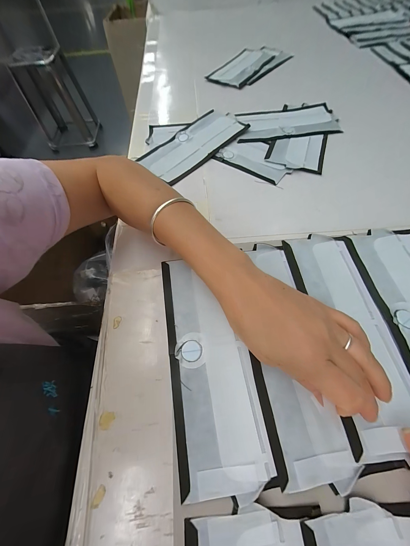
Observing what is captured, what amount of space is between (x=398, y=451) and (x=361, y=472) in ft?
0.121

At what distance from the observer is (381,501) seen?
0.173 m

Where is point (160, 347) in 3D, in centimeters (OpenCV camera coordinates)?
(-4.9, 8.1, 23.6)

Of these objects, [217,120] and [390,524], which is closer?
[390,524]

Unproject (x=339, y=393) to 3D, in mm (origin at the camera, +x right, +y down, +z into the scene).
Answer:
(94, 84, 149)

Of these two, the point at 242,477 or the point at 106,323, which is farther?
the point at 106,323

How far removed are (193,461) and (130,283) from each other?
19.3 cm

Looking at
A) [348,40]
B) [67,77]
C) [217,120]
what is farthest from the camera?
[67,77]

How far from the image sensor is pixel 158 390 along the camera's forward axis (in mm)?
217

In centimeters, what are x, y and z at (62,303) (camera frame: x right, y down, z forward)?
(-22.5, 4.9, 34.0)

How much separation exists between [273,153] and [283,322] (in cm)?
37.8

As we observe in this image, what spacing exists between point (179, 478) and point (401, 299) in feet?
0.962

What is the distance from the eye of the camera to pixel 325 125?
457mm

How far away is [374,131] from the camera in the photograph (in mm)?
610

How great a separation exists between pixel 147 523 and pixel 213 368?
0.126m

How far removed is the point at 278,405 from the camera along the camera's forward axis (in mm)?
208

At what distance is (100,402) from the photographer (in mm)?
211

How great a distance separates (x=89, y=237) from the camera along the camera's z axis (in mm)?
709

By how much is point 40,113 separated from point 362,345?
2.180m

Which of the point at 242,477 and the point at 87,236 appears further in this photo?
the point at 87,236

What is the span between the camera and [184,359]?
227 millimetres

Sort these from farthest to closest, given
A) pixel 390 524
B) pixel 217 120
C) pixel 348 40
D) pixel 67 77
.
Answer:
pixel 67 77 → pixel 348 40 → pixel 217 120 → pixel 390 524

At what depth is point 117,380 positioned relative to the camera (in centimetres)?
22.0
